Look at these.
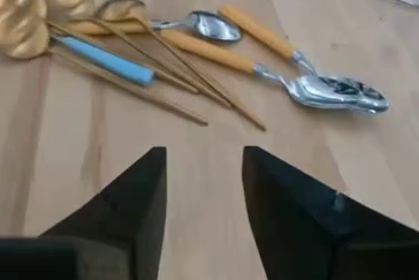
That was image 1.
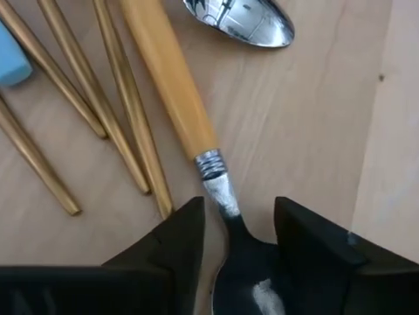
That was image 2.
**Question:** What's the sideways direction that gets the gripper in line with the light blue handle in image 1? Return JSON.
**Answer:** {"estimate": "left"}

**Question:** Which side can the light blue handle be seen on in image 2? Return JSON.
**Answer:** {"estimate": "left"}

